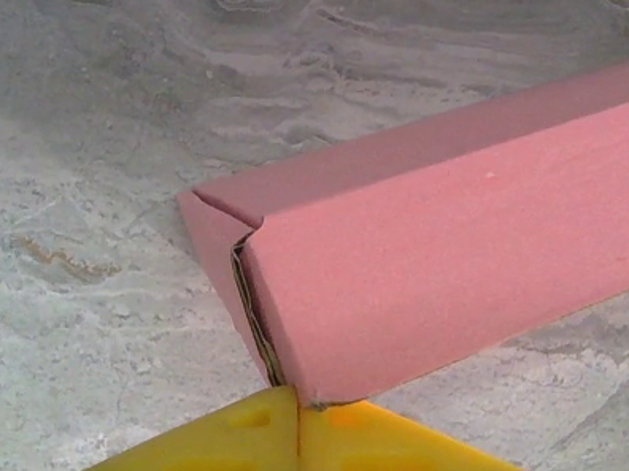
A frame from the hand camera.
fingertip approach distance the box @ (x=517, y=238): 15 mm
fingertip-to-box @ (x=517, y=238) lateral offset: right 34 mm
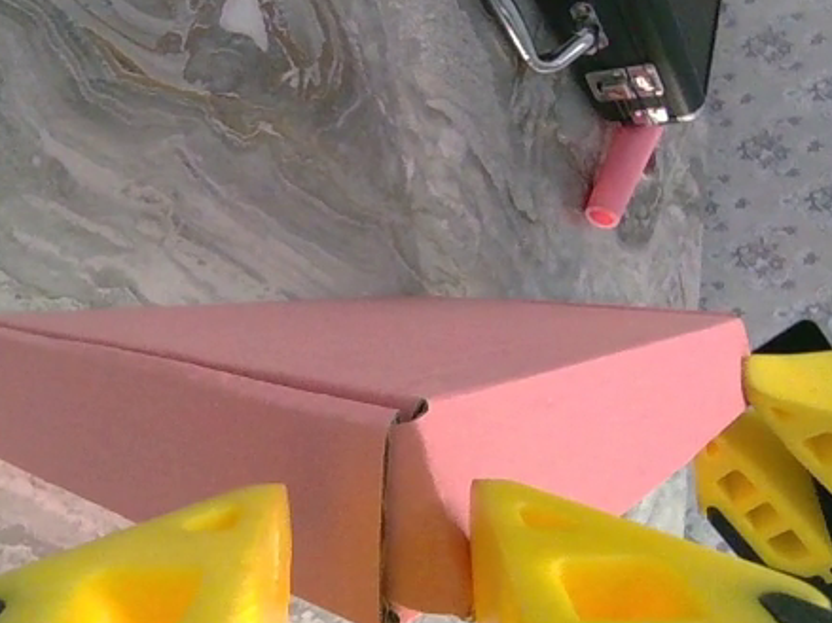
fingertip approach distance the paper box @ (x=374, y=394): 13 mm
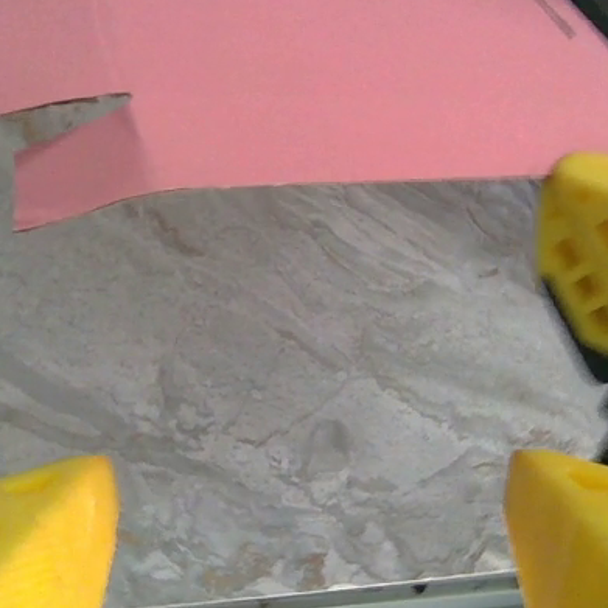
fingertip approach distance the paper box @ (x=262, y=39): 116 mm
